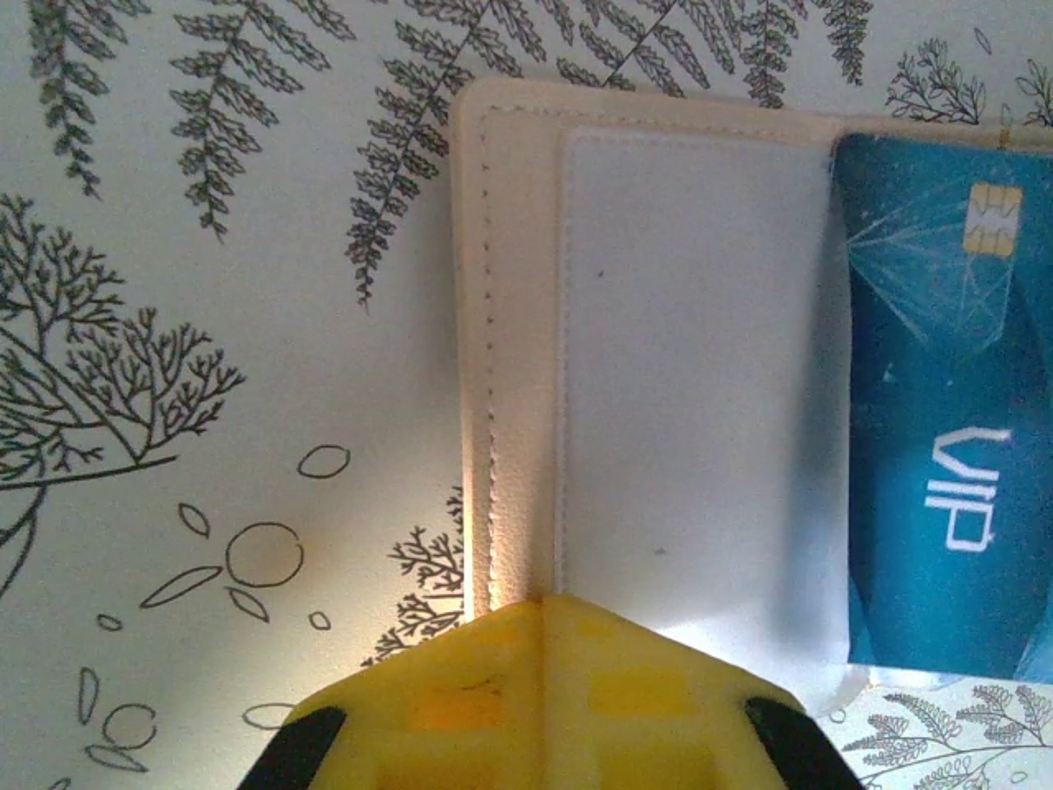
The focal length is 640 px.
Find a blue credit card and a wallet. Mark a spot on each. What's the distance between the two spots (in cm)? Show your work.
Blue credit card: at (948, 223), depth ≈ 9.6 cm
Wallet: at (655, 316), depth ≈ 9.2 cm
Offset in the image plane ≈ 4.8 cm
Depth offset = 9.6 − 9.2 = 0.4 cm
Distance = √(offset in the image plane² + depth offset²) = √(4.8² + 0.4²) = 4.8 cm
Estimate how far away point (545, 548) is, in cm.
9.2
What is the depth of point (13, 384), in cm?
6.8
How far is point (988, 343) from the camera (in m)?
0.10
